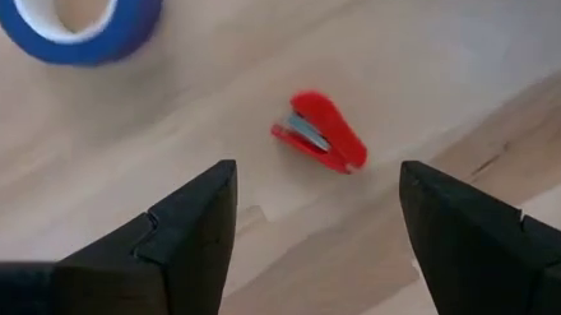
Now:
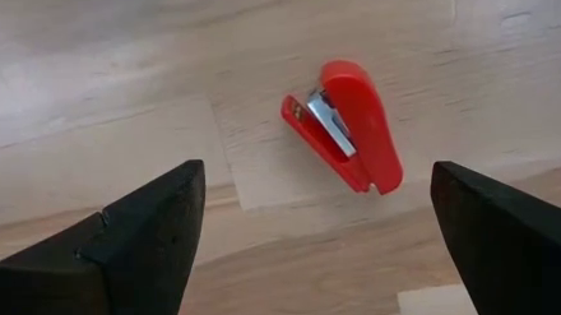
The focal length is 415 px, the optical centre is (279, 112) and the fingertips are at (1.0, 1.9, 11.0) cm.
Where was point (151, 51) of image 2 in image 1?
[175, 122]
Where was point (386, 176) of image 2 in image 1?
[356, 155]
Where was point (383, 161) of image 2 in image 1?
[349, 144]
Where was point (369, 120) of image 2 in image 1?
[329, 118]
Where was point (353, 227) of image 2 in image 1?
[355, 212]
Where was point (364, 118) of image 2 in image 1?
[326, 117]
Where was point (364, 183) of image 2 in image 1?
[342, 165]
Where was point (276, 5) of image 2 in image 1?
[250, 67]
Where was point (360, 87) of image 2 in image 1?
[316, 98]
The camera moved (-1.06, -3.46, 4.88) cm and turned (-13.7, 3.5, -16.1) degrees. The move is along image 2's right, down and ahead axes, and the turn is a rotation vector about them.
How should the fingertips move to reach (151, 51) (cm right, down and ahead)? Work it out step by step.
Match in image 1: (175, 122)
Lens distortion: small
With the camera's turn undone = (175, 122) rotated by (13.7, -3.5, 16.1) degrees = (160, -13)
Parallax in y = -13 - 51 = -64 px
Pixels from centre = -13 - 112 = -125 px
Depth = (focal length * move down - pixels from centre * move ahead) / parallax = (415 * (-3.46) - (-125) * 4.88) / (-64) = (-1435.9 - (-610)) / (-64) = -825.9 / (-64) = 12.9 cm
Right of the camera = (x - centre x) * depth / focal length = (151 - 279) * 12.9 / 415 = -4.0 cm
Down from the camera = (y - centre y) * depth / focal length = (51 - 112) * 12.9 / 415 = -1.9 cm
From the fingertips = (right, down, depth) - fingertips = (-4.0, -1.9, 12.9) - (1.0, 1.9, 11.0) = (-5.0, -3.8, 1.9) cm
Between the fingers? no
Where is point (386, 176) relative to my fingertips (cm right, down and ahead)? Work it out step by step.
Match in image 1: (356, 155)
Lens distortion: small
With the camera's turn undone = (356, 155) rotated by (13.7, -3.5, 16.1) degrees = (329, 73)
Parallax in y = 73 - 176 = -103 px
Pixels from centre = 73 - 112 = -39 px
Depth = (focal length * move down - pixels from centre * move ahead) / parallax = (415 * (-3.46) - (-39) * 4.88) / (-103) = (-1435.9 - (-190.32)) / (-103) = -1245.58 / (-103) = 12.1 cm
Right of the camera = (x - centre x) * depth / focal length = (386 - 279) * 12.1 / 415 = 3.1 cm
Down from the camera = (y - centre y) * depth / focal length = (176 - 112) * 12.1 / 415 = 1.9 cm
From the fingertips = (right, down, depth) - fingertips = (3.1, 1.9, 12.1) - (1.0, 1.9, 11.0) = (2.1, 0.0, 1.1) cm
Between the fingers? maybe
